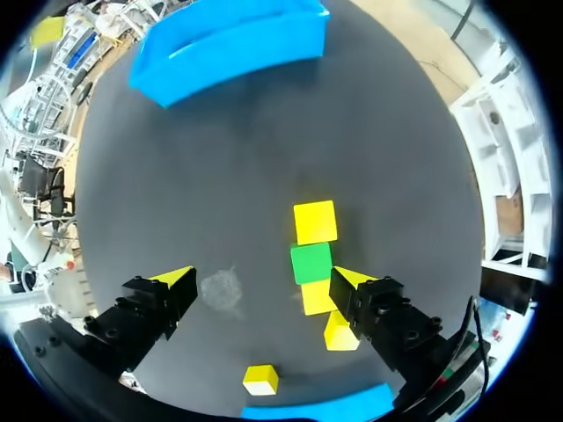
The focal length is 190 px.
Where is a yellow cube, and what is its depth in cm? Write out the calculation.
Location: (314, 222)
Opposite edges: (295, 225), (335, 220)
Apparent span = √((335 − 295)² + (225 − 220)²) = 40 px
Physical span ≈ 2.9 cm
Depth = focal length × physical span ÷ apparent span = 190 × 2.9 ÷ 40 = 13.8 cm
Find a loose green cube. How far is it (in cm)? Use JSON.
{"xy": [311, 262], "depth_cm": 12.7}
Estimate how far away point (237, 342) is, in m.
0.161
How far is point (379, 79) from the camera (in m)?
0.149
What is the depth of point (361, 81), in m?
0.152
